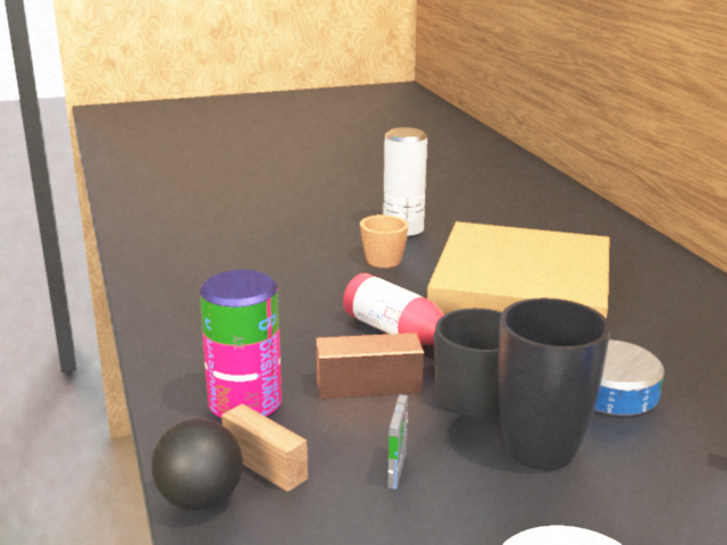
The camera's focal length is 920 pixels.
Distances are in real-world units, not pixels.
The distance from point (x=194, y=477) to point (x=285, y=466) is 7.8 cm.
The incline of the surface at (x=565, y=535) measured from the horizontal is 80 deg.
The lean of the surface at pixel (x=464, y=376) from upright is 2 deg.
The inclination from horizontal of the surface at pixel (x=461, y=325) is 89 deg.
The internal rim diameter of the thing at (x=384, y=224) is 4.9 cm.
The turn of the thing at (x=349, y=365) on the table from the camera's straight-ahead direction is 83 deg.
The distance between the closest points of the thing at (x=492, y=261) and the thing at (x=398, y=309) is 2.3 cm.
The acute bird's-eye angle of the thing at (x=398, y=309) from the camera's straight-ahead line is 46 deg.
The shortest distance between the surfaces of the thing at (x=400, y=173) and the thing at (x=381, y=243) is 4.2 cm.
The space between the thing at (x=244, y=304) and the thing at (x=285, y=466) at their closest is 2.4 cm.
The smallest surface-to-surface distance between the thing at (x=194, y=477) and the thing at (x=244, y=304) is 6.8 cm.
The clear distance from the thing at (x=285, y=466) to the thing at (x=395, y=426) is 6.5 cm.
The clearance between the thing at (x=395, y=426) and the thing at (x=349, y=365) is 8.9 cm.
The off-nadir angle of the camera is 65 deg.
